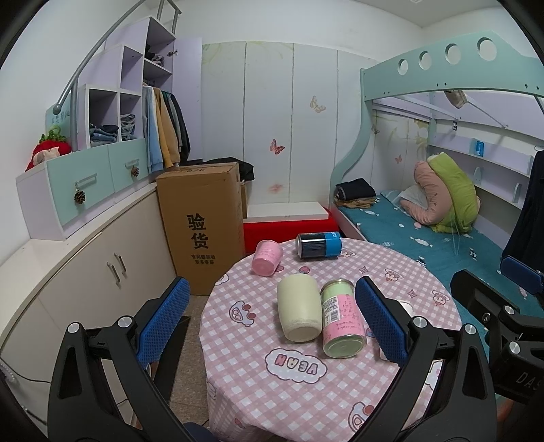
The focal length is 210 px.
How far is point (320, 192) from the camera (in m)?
1.877
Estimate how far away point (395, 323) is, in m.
0.068
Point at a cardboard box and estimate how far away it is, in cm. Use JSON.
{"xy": [199, 198], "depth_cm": 106.0}
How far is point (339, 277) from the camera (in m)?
0.465
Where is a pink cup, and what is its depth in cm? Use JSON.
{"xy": [269, 252], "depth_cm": 47.7}
